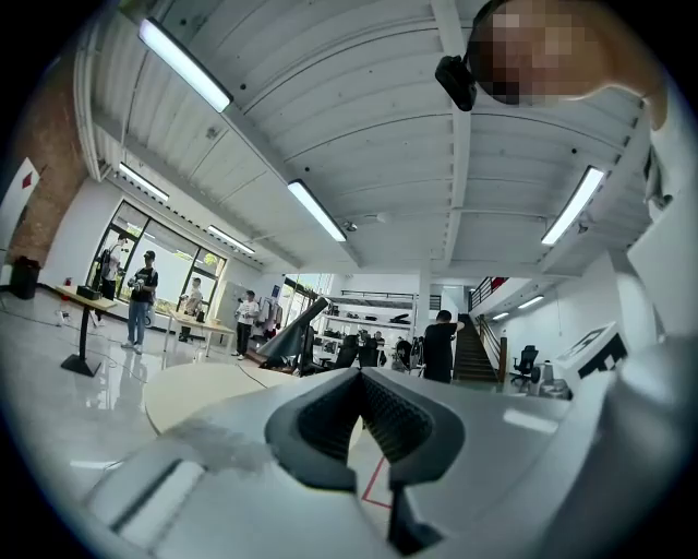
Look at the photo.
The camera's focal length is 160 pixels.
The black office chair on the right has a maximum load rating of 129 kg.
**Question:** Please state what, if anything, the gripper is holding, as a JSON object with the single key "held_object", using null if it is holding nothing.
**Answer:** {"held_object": null}

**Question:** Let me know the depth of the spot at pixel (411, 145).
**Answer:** 109cm

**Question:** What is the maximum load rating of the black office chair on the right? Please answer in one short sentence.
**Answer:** The black office chair has a maximum load rating of 129 kg.

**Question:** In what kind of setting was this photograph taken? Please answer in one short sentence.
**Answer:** The photograph was taken in a spacious indoor workspace with white walls and a glossy floor.

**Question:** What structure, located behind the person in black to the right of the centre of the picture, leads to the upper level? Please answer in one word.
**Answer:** Stairs

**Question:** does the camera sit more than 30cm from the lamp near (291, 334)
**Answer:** yes

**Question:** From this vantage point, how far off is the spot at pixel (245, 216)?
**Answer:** 239cm

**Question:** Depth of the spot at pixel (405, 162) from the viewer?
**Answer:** 125cm

